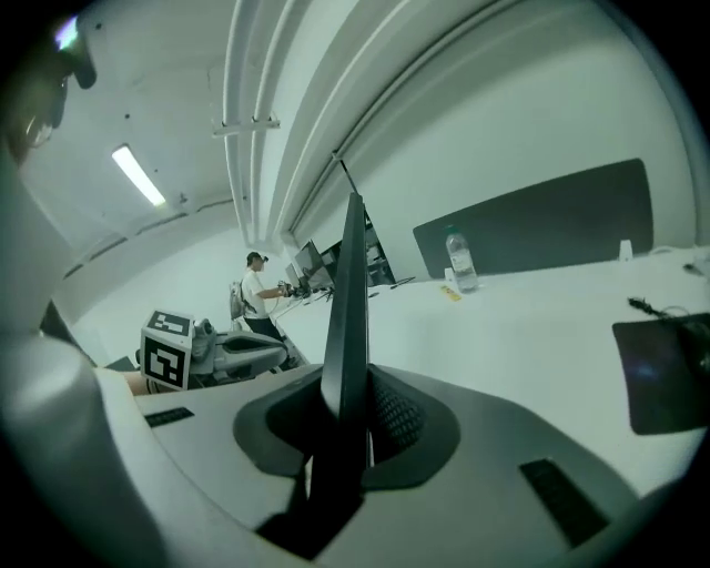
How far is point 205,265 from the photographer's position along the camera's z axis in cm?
231.9

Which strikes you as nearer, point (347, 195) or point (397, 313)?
point (397, 313)

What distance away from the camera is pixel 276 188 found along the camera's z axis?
160.6cm

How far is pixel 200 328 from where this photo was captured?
17.5cm

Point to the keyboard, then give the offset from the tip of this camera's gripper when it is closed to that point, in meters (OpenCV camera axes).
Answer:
(401,282), offset (0.258, -0.051, 0.786)

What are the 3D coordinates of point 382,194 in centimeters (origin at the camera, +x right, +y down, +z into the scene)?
(17.9, -57.2, 102.0)

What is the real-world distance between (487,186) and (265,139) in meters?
1.39

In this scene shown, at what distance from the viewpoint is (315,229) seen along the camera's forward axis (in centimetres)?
196.0

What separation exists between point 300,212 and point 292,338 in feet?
5.64

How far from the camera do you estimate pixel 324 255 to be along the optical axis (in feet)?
6.92

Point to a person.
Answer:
(256, 290)

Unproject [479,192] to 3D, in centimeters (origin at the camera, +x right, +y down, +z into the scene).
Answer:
(55.5, -39.8, 59.2)

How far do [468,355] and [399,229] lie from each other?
0.91 meters

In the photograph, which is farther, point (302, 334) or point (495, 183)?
point (302, 334)

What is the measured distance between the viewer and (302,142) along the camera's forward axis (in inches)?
42.30

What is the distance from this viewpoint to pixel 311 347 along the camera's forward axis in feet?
2.10

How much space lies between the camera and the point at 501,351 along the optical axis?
0.781 feet

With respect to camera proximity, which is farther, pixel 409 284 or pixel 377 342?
pixel 409 284

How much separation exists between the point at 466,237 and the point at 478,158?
0.41 m
